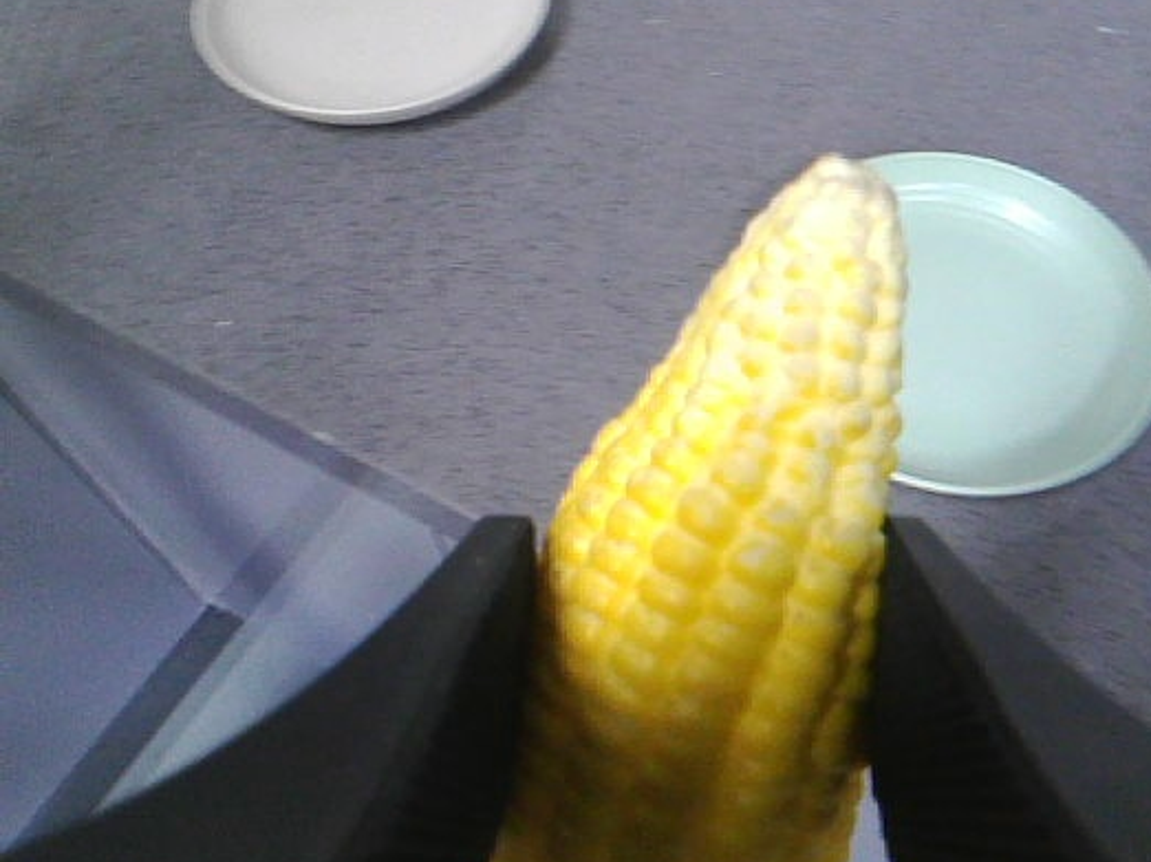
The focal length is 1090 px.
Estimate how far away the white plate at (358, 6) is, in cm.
63.3
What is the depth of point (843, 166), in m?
0.11
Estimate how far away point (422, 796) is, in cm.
7.2
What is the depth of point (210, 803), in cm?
6.6
